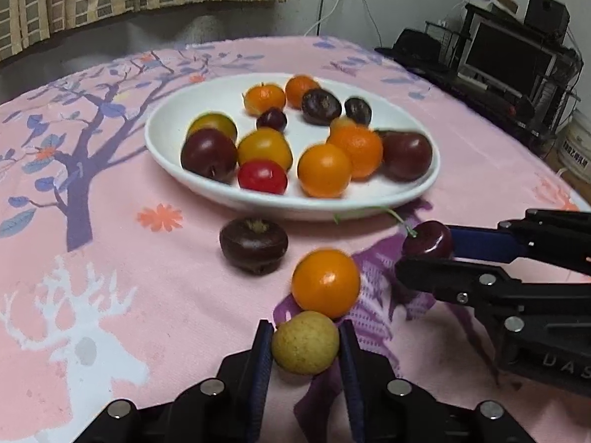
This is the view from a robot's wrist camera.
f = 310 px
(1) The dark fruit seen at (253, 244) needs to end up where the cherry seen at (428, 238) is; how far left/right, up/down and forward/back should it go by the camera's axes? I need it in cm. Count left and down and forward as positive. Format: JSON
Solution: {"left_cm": -8.8, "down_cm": -0.3, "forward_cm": -1.1}
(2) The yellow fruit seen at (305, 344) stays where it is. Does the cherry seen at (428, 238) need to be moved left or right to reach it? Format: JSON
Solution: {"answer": "left"}
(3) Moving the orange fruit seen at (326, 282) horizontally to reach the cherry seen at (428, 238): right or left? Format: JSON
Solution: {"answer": "right"}
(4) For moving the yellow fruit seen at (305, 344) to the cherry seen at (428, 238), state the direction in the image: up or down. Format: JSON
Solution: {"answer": "up"}
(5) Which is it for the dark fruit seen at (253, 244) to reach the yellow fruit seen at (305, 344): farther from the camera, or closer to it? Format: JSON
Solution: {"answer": "closer"}
